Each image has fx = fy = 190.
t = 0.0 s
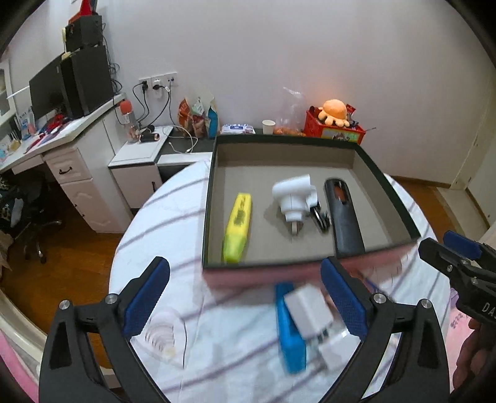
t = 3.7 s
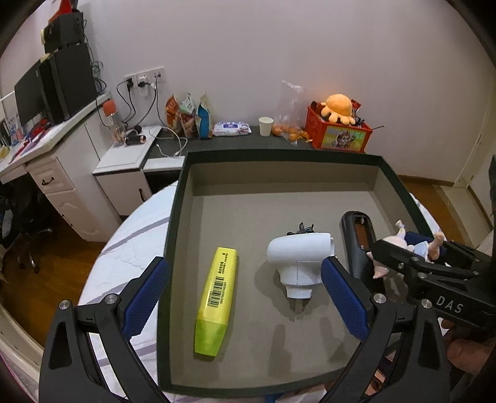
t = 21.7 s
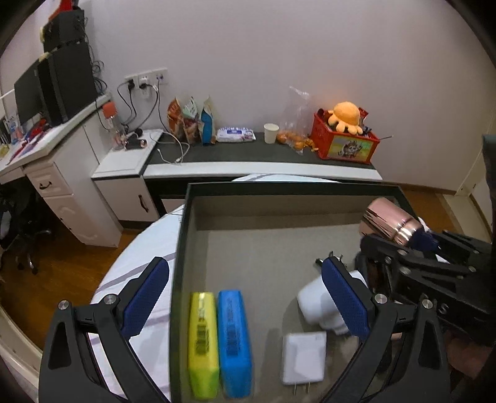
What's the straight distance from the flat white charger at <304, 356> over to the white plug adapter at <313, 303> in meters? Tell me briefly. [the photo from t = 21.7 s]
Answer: Approximately 0.051 m.
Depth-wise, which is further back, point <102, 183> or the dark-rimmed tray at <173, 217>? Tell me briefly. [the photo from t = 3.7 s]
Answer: Point <102, 183> is further away.
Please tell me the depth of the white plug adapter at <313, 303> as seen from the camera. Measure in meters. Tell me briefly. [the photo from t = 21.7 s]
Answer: Its depth is about 0.126 m.
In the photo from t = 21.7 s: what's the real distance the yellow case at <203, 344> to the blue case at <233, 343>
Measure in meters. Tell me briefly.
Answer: Just about 0.025 m.
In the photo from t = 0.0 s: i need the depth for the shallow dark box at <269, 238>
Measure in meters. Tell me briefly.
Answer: I'd estimate 0.241 m.
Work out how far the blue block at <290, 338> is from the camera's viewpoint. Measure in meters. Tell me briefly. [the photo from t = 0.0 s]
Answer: The blue block at <290, 338> sits about 0.148 m away.
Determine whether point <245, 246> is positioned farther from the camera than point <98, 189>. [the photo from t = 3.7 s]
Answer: no
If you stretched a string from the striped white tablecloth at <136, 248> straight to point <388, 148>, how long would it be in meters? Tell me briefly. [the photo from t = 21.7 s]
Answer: The distance is about 1.518 m.
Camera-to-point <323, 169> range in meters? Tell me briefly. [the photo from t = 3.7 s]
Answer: Close to 0.240 m.
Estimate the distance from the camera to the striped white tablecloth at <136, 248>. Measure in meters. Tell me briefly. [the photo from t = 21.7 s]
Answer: It's about 0.200 m away.
